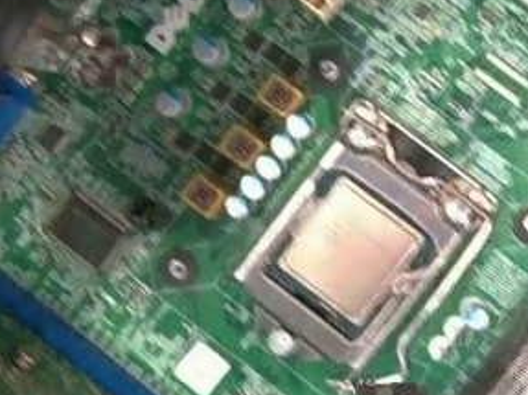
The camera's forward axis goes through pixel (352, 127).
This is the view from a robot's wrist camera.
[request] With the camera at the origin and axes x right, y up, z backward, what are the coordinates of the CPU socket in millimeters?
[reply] (9, -28, -211)
